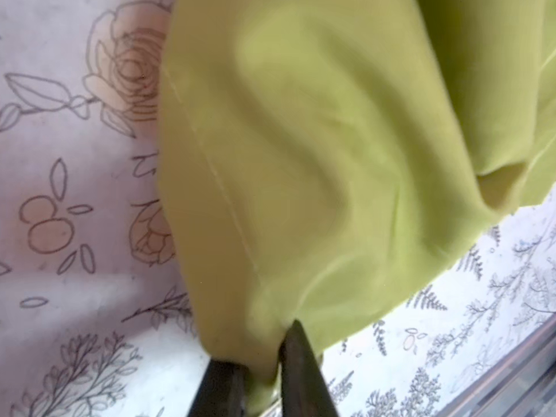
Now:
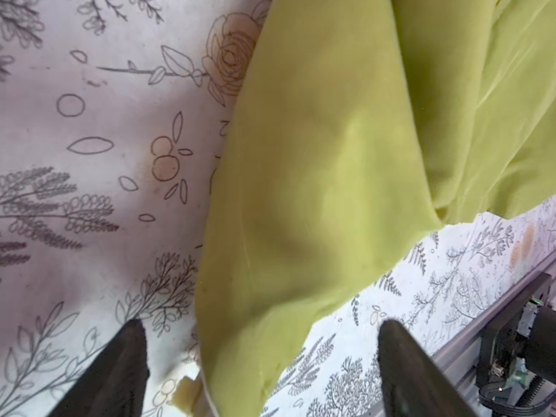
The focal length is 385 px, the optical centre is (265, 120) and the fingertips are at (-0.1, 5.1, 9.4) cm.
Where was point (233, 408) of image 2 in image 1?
out of view
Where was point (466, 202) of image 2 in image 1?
[533, 177]
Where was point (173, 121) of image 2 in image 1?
[50, 173]
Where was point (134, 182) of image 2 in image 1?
[3, 264]
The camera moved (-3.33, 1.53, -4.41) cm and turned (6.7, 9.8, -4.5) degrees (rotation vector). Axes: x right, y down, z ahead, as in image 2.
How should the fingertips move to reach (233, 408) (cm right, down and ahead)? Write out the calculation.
Same point in image 1: out of view, so can't triangulate
Estimated depth ≈ 10.9 cm
Right of the camera ≈ -0.9 cm
Down from the camera ≈ 7.6 cm
From the fingertips = (right, down, depth) - fingertips = (-0.9, 7.6, 10.9) - (-0.1, 5.1, 9.4) = (-0.8, 2.5, 1.5) cm
Would the fingertips close on that exact spot? no
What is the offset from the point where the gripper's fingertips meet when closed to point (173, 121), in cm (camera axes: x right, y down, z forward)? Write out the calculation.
Same point in image 1: (50, 173)
Lens distortion: small
Without the rotation = (50, 173) rotated by (-6.7, -9.8, 4.5) degrees = (-59, 207)
Parallax in x = -59 - 173 = -232 px
Pixels from centre = -59 - 265 = -324 px
Depth = (focal length * move right - pixels from centre * move ahead) / parallax = (385 * (-3.33) - (-324) * (-4.41)) / (-232) = (-1282.05 - 1428.84) / (-232) = -2710.89 / (-232) = 11.7 cm
Right of the camera = (x - centre x) * depth / focal length = (173 - 265) * 11.7 / 385 = -2.8 cm
Down from the camera = (y - centre y) * depth / focal length = (121 - 120) * 11.7 / 385 = 0.0 cm
From the fingertips = (right, down, depth) - fingertips = (-2.8, 0.0, 11.7) - (-0.1, 5.1, 9.4) = (-2.7, -5.1, 2.3) cm
Would the fingertips close on that exact spot? no
